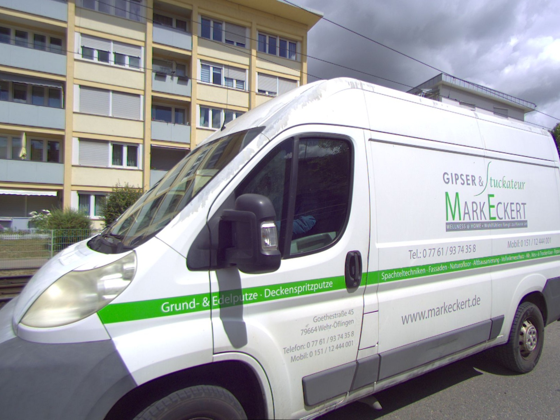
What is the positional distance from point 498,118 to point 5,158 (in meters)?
19.6

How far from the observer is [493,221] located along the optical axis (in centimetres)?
309

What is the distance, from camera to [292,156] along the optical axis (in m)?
3.06

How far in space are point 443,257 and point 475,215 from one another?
1.86ft

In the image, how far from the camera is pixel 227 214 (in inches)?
146

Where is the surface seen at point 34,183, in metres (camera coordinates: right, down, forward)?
(-11.89, -1.21, 16.52)

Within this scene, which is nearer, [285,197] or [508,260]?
[508,260]

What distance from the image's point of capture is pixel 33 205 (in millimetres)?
17385

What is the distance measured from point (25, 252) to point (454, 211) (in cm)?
1404

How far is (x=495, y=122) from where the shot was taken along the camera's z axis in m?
3.35

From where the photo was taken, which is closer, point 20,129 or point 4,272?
point 4,272

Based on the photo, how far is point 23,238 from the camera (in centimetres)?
1379

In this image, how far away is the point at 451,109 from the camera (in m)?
2.95

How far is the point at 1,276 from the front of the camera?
8.34m

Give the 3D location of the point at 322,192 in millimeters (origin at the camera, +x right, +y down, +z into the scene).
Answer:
(267, -103, 2172)

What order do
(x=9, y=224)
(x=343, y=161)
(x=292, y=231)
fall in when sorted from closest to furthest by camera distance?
(x=292, y=231) → (x=343, y=161) → (x=9, y=224)

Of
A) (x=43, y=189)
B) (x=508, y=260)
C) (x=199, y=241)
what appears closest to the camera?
(x=199, y=241)

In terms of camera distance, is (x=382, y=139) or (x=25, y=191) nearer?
(x=382, y=139)

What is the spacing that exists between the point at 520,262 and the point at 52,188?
62.5 ft

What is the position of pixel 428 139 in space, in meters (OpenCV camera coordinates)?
(1.16, -0.53, 2.70)

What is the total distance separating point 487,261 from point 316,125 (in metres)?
1.89

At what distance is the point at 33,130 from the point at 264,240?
20.2 m

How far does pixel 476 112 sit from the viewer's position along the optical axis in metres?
3.25
